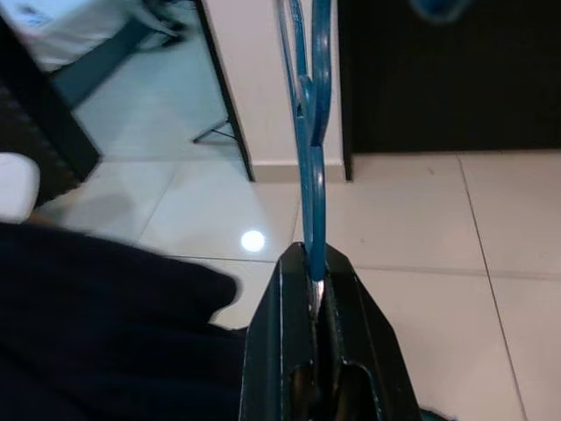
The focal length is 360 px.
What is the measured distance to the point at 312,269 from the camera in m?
0.08

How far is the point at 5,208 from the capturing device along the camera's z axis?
0.89m

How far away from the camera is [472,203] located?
107.2cm

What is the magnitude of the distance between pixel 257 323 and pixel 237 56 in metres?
1.00

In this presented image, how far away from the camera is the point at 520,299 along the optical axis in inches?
34.02

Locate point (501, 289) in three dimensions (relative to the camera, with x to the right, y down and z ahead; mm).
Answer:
(553, 208, 884)

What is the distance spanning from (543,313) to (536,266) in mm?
123

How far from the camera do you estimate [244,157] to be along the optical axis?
1.27m

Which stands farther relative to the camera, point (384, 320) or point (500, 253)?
point (500, 253)

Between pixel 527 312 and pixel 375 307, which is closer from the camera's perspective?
pixel 375 307

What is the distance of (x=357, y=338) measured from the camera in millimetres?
69

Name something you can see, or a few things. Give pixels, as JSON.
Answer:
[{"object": "glossy floor tiles", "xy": [252, 239]}]

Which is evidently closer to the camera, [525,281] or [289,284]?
[289,284]

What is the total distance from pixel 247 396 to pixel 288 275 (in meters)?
0.03

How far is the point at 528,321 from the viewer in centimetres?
83.5

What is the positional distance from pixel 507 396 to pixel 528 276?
0.974ft

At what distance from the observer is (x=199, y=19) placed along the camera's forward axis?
36.78 inches

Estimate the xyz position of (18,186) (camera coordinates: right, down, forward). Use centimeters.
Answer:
(-69.5, -5.4, 93.7)
